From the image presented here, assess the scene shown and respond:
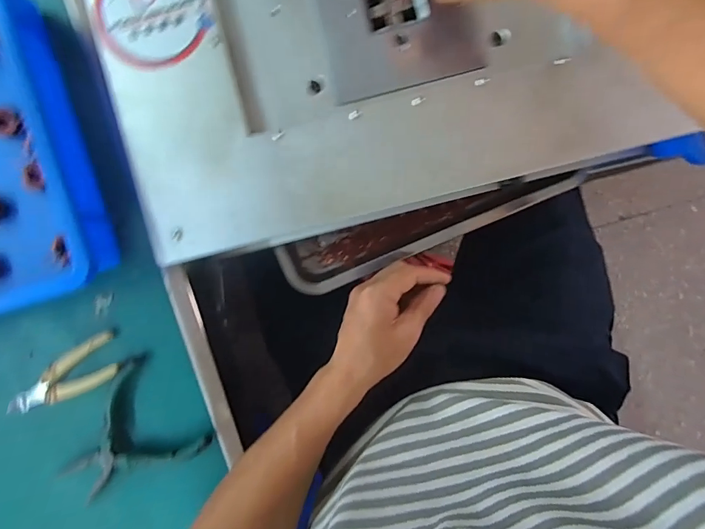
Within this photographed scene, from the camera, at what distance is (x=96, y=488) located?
410 mm

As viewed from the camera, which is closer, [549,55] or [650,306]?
[549,55]

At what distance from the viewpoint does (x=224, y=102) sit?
1.198ft

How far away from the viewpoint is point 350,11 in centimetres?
37.0

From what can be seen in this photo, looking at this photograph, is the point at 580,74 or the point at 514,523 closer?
the point at 514,523

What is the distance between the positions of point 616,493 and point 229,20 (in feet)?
1.478

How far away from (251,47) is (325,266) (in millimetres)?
261

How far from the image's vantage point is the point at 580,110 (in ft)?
1.181

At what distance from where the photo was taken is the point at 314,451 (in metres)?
0.377

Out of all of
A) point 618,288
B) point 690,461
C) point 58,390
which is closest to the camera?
point 690,461

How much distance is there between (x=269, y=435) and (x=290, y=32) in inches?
14.34

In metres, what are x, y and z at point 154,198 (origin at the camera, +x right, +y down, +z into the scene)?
(-0.173, -0.057, 0.366)

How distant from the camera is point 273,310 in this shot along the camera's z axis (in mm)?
584

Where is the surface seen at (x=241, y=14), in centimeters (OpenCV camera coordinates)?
(-9.6, -21.7, 36.3)

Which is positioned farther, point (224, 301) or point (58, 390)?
point (224, 301)

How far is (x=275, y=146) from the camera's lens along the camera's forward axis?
0.365 meters

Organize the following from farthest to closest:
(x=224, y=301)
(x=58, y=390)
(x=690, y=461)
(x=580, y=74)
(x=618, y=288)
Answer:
(x=618, y=288), (x=224, y=301), (x=58, y=390), (x=580, y=74), (x=690, y=461)

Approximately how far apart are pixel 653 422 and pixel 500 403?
1.015 metres

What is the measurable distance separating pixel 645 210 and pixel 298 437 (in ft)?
3.621

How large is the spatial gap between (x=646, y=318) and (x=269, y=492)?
43.59 inches

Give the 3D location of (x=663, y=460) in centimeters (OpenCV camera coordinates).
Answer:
(18.4, 11.6, 24.8)

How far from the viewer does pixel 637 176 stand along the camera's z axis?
1.055 m

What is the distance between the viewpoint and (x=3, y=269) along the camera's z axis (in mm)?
406
